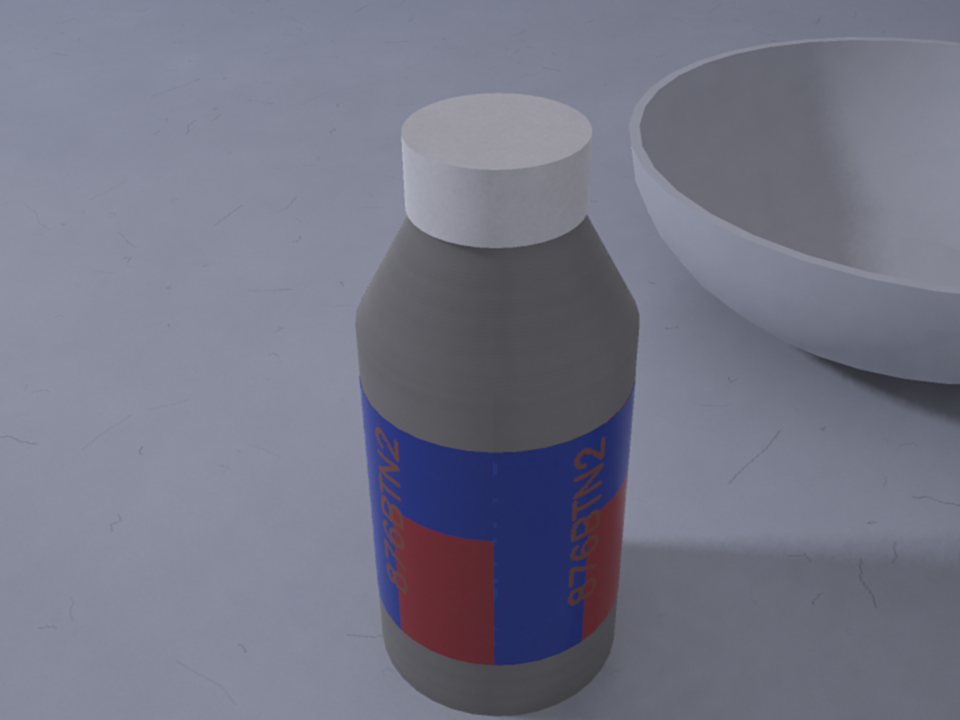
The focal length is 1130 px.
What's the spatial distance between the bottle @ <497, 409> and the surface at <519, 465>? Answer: 0.5 inches
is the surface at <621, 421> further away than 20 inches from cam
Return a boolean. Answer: False
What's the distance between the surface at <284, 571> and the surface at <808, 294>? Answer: 5.4 inches
